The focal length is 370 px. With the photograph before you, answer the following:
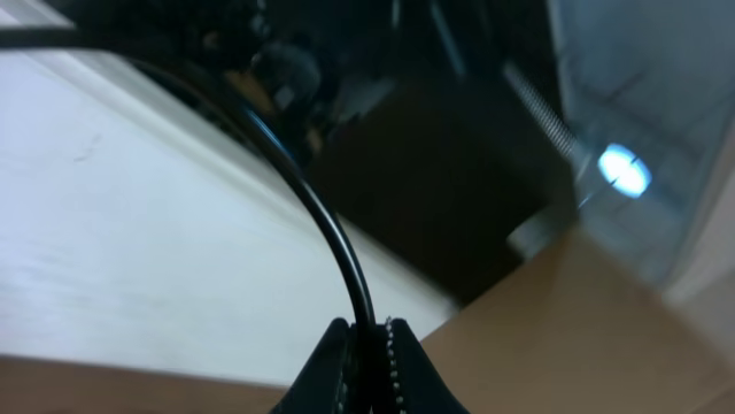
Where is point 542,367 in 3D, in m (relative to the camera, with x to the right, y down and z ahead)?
(0.385, 0.357, 0.828)

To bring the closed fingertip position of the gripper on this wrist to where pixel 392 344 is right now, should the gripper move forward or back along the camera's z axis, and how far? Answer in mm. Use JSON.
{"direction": "back", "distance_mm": 17}

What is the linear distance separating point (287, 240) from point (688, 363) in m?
0.79

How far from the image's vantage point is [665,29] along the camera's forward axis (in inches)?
48.55

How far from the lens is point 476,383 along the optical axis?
2.909 feet

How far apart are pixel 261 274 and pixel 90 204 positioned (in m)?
0.24

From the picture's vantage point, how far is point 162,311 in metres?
0.52

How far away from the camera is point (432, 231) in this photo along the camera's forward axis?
0.79 metres

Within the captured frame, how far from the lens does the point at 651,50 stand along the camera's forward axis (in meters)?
1.32

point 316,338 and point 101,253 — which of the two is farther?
point 316,338

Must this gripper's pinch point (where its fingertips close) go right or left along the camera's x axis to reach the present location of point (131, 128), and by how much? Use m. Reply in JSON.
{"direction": "left", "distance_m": 0.228}

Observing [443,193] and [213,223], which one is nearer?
[213,223]

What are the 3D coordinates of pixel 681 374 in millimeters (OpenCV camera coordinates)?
(594, 318, 705)

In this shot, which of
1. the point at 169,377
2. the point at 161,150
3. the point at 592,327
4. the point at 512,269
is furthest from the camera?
the point at 512,269

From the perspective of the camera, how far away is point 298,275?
59.6 centimetres

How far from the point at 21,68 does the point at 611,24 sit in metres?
1.61

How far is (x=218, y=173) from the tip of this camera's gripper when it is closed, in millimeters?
380

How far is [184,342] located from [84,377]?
12.8 cm

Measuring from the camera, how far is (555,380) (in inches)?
31.74

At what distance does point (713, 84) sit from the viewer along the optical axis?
51.39 inches

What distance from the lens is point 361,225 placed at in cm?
68.7

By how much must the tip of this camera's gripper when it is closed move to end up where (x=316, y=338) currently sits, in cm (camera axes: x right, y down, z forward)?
(-10.8, 23.2, 65.9)

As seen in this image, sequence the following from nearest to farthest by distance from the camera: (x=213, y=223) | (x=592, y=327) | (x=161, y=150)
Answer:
1. (x=161, y=150)
2. (x=213, y=223)
3. (x=592, y=327)

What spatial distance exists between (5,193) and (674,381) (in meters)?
1.05

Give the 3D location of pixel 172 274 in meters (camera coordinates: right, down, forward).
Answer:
(-0.258, 0.087, 0.485)

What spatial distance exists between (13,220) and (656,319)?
103.6 cm

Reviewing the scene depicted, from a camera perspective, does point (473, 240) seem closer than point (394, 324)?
No
